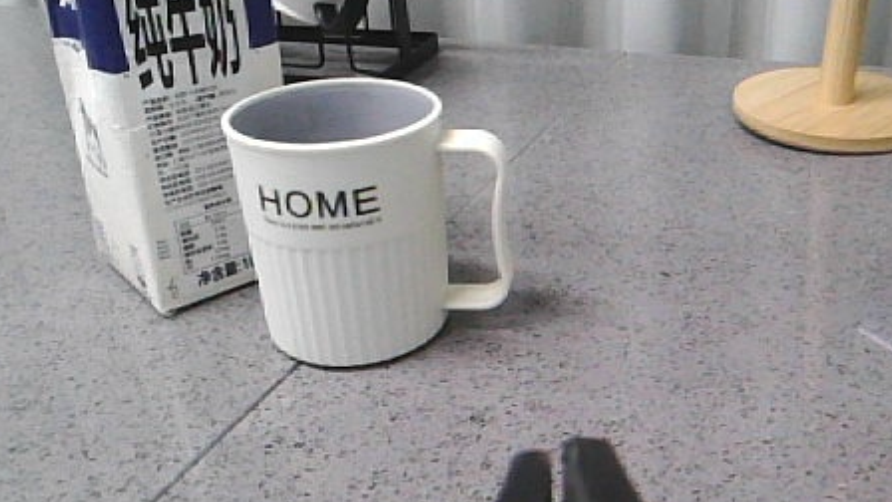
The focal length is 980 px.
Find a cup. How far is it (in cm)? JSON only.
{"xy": [337, 158], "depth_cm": 34.5}
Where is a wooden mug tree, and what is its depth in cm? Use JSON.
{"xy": [833, 108], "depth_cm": 61.7}
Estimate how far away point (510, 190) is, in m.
0.551
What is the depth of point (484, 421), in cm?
36.3
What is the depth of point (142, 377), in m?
0.395
